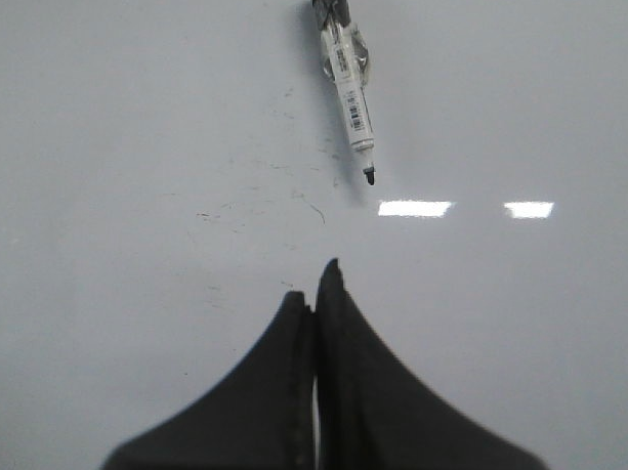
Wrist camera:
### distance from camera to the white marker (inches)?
I'd estimate 11.6 in.

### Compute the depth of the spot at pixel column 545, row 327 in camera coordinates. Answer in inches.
It's about 12.2 in away.

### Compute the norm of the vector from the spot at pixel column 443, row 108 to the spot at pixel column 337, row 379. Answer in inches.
10.4 in

